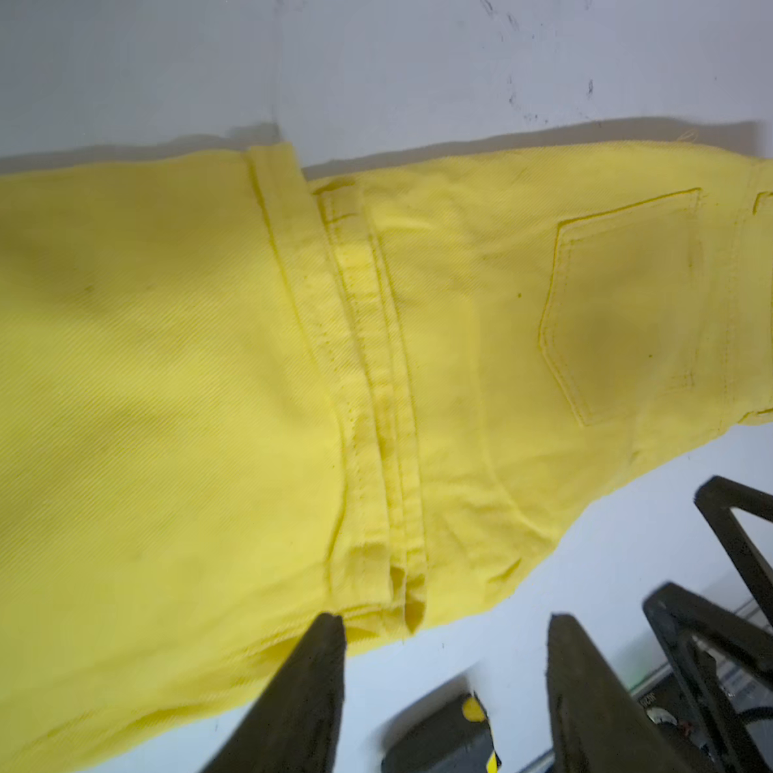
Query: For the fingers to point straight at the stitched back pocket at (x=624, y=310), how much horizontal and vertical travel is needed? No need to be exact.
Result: 11 cm right, 1 cm up
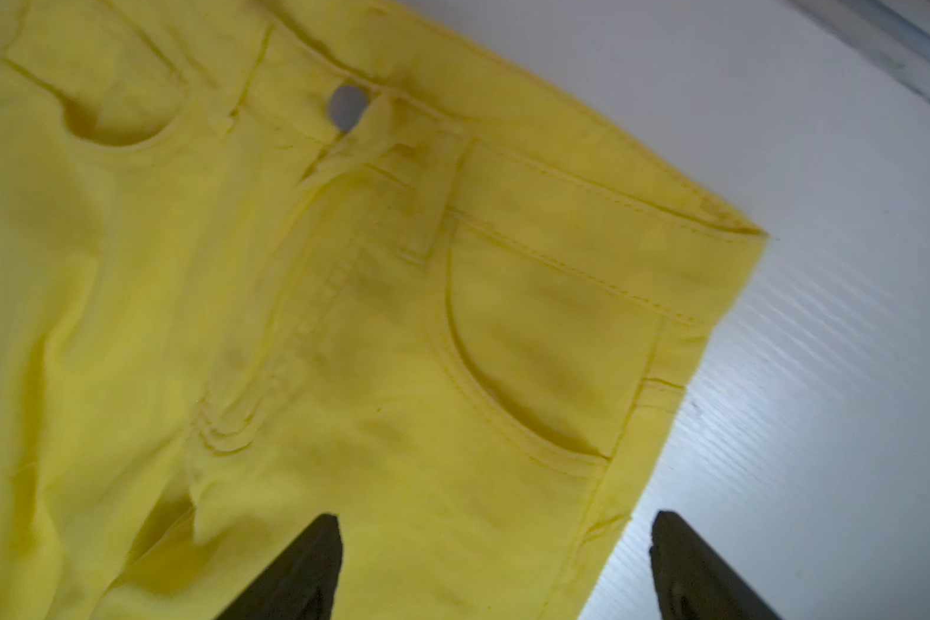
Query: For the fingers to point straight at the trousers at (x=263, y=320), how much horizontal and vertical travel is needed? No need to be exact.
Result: 9 cm left, 1 cm up
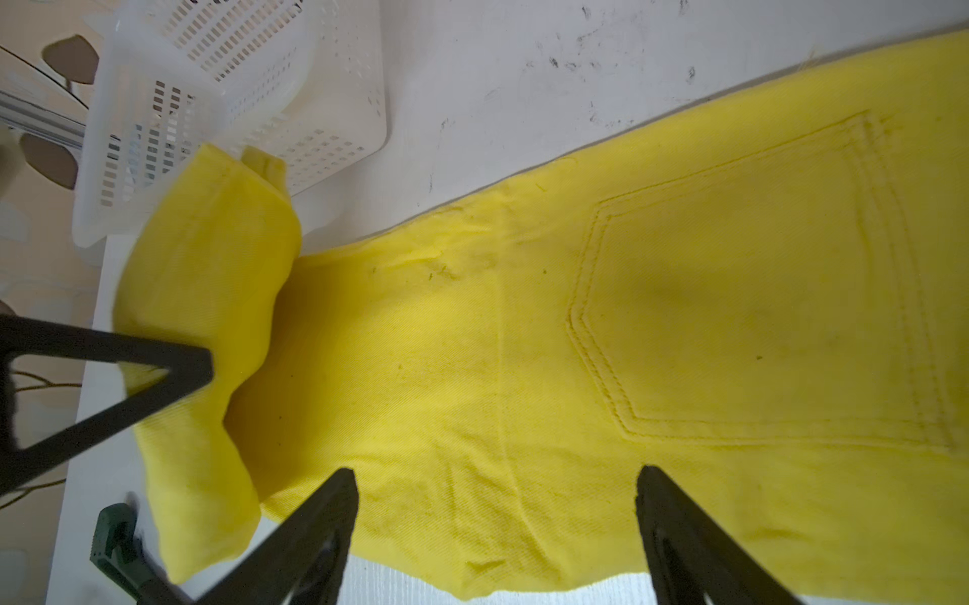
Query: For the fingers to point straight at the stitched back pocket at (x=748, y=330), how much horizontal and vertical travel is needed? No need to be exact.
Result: 12 cm right, 0 cm up
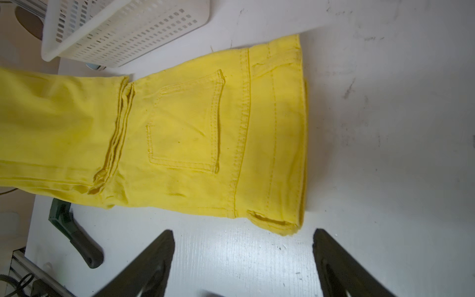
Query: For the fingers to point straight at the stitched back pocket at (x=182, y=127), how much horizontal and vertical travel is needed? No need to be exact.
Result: 8 cm left, 1 cm up
